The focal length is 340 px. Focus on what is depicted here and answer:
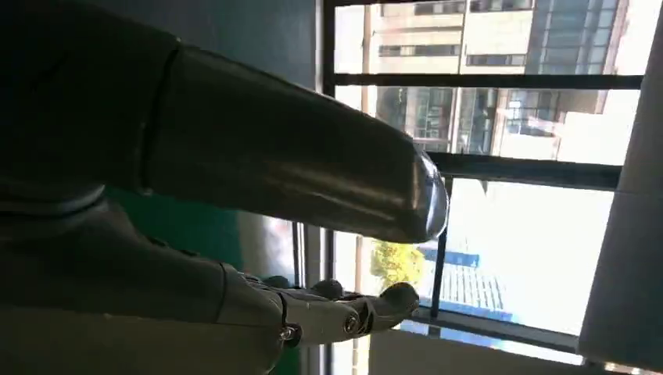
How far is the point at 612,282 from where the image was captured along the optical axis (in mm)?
1466

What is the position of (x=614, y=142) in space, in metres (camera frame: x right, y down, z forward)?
(1.318, -0.220, 1.561)

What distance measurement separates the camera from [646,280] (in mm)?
1409

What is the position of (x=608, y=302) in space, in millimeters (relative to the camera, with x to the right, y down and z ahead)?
(1228, 504, 1488)

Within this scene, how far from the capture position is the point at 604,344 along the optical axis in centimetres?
152.4

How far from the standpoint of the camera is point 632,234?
1402mm

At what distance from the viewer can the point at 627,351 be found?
1.487 m

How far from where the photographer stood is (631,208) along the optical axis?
138.5 cm

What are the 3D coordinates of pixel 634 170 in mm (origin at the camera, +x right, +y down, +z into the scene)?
(1225, -77, 1356)

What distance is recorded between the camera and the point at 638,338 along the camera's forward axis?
1460 mm

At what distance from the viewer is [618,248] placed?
1.433 metres

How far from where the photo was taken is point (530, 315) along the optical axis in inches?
73.53
